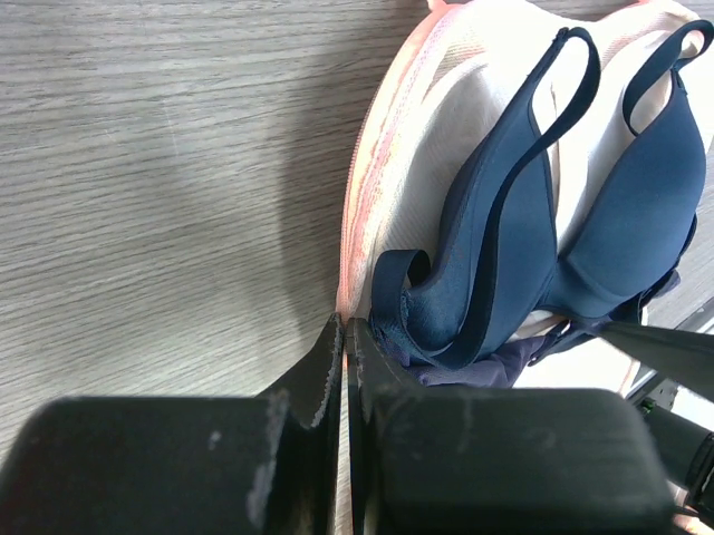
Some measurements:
- Tell which is farther away: the spot at [386, 183] or the spot at [507, 262].
- The spot at [507, 262]
- The spot at [311, 443]: less than 3.3 cm from camera? Write 1 for yes and 0 for no.
- 0
- Work out how far the spot at [152, 310] is from the camera's viewpoint. Use centimetres.
- 14.7 cm
- Depth to the spot at [310, 65], please. Use centimetres.
- 15.5 cm
- Is the spot at [20, 244] nearer than 6 cm to the camera or not? Write 1 for yes and 0 for no.
- 0
- At what distance from the camera does the spot at [292, 133] appear in centimetres?
- 15.8 cm
- In three-dimensional space, how far apart are the spot at [507, 262] and the spot at [292, 133] in centimetres?
- 10.6 cm
